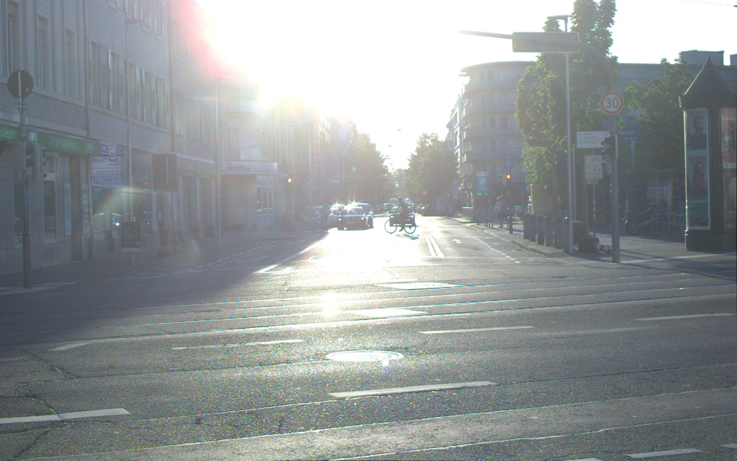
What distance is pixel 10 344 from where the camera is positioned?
1521 cm

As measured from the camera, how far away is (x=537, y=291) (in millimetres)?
21360

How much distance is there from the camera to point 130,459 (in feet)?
26.5

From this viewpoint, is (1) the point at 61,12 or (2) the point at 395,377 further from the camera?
(1) the point at 61,12

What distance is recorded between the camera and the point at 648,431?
8838mm

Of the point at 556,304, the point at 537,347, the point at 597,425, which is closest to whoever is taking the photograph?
the point at 597,425

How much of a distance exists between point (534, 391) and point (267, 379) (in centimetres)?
237

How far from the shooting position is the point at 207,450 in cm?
839

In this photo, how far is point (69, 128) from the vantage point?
38.3 meters

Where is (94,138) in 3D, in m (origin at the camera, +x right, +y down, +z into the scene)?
(-8.15, -2.62, 39.44)

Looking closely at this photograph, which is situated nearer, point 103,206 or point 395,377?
point 395,377

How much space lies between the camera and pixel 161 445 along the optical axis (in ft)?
28.2

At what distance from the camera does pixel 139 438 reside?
349 inches

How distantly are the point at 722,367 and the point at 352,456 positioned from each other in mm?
5259

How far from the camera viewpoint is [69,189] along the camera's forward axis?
37.9 metres

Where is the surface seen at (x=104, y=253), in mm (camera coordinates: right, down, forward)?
(-8353, 875, 41952)

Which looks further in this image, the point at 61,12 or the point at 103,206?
the point at 103,206

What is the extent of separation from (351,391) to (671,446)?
327cm

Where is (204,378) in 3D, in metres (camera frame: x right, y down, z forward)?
(-1.43, 1.35, 11.68)

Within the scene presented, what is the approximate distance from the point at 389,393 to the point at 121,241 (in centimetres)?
3574

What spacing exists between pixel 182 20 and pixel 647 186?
21511 millimetres

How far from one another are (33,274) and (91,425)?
76.6 feet

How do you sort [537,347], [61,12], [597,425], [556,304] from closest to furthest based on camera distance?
[597,425], [537,347], [556,304], [61,12]
